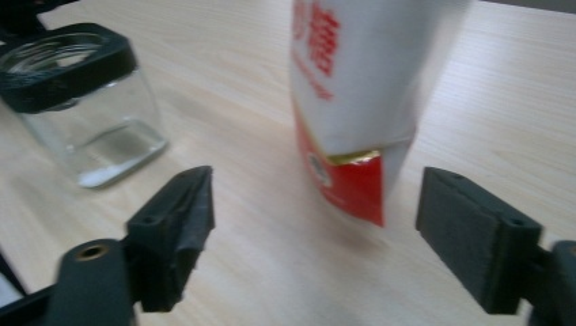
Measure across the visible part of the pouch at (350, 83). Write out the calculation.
Actual size ≈ 6.7 cm
Edge pixels: (290, 60), (422, 112)
Apparent size = √((422 − 290)² + (112 − 60)²) = 142 px
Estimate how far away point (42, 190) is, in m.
0.21
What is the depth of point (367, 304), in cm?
14.4
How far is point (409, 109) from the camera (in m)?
0.11
